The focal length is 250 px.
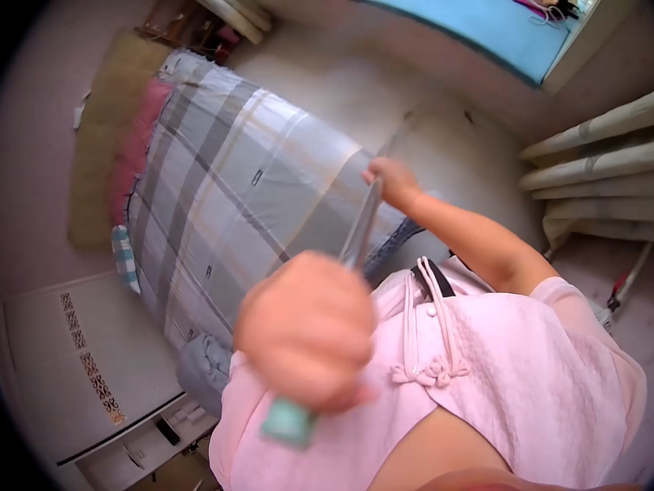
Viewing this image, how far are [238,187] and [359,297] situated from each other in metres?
1.020

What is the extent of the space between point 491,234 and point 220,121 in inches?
47.45

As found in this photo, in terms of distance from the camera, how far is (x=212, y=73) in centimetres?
104.4

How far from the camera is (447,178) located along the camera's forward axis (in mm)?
1214

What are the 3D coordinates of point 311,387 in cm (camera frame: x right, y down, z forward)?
(-0.7, 5.7, 9.0)

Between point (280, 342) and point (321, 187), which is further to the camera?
point (321, 187)

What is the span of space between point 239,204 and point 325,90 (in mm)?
922

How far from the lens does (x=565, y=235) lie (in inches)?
29.69

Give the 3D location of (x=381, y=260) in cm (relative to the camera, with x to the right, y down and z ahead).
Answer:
(17.7, 4.8, 80.3)

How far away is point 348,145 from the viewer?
2.608 feet

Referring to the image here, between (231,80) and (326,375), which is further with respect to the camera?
(231,80)

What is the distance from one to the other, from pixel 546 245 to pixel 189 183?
5.993 ft

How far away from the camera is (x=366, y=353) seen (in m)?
0.104

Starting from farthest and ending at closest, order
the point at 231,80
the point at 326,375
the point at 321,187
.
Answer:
the point at 231,80 > the point at 321,187 > the point at 326,375

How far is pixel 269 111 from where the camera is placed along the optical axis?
924mm

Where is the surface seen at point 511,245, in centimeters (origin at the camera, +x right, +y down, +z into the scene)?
(24.6, 0.2, 27.1)

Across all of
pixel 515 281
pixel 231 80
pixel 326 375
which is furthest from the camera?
pixel 231 80

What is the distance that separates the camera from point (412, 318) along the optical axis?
0.788 feet

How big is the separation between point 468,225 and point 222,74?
1.372 metres

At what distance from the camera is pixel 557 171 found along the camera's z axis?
1.877 ft

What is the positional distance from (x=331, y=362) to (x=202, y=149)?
4.375 ft

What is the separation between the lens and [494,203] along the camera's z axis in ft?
3.602
